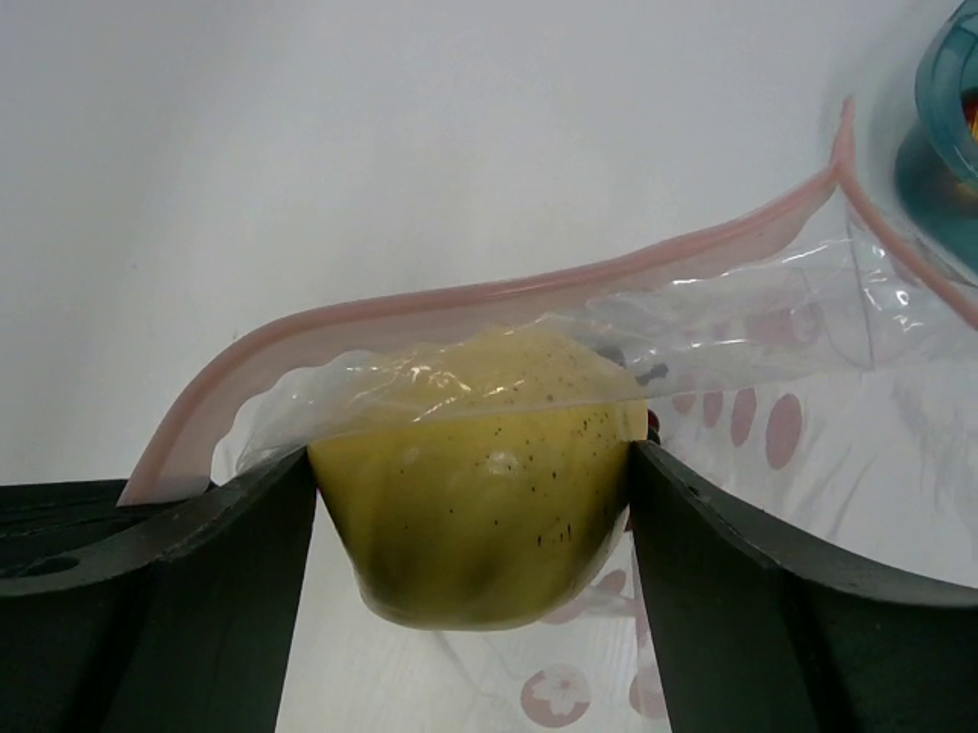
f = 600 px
Give your best guess for how wide the yellow fruit at x=477, y=512 is. [cm] Format: JSON -> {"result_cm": 7.4}
